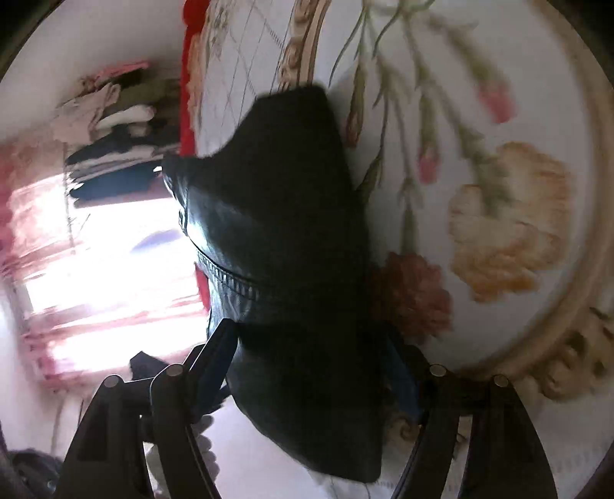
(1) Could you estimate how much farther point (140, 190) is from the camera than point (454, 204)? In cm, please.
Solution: Estimated 126.5 cm.
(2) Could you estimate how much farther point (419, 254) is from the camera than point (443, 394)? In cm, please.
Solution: Estimated 2.7 cm.
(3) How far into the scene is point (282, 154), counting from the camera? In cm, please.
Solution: It's roughly 9.9 cm from the lens.
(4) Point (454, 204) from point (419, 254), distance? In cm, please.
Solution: Roughly 2.7 cm in a straight line.
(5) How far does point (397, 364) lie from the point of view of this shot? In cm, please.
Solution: Its depth is about 8.5 cm.
